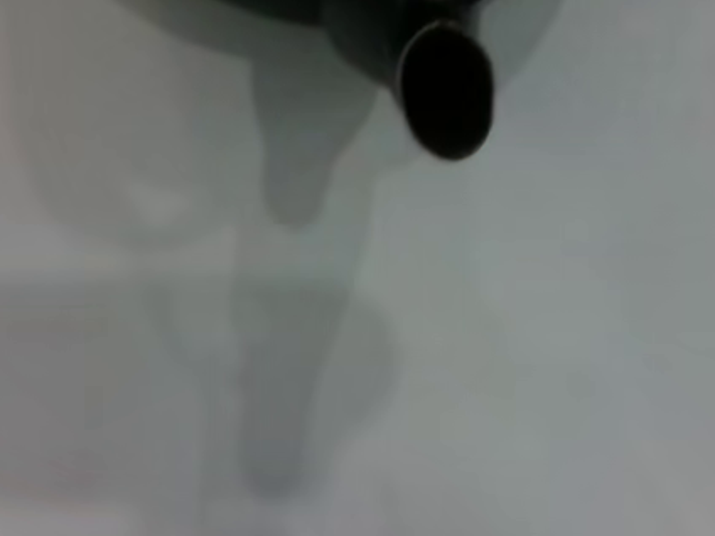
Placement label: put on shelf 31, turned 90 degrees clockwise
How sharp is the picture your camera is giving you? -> It is soft and blurry, with little fine detail visible.
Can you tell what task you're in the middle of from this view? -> Not for certain; a dark, open-ended tube is held or standing over a pale surface, but no clear action is visible.
Tell me if pixel <154, 514> is beyond 20in from the camera. Answer in JSON. -> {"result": false}
Along the viewing direction, how far away is pixel <397, 523>? Give it in inches. Answer in JSON. -> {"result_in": 8.1}
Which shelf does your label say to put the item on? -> Shelf 31
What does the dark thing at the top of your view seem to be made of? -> It looks smooth and hard, perhaps metal or glazed ceramic, but it's too dark to be sure.
How much more distant than the spout at <446, 78> is pixel <523, 351>? Give it in inches. Answer in JSON. -> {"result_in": 2.7}
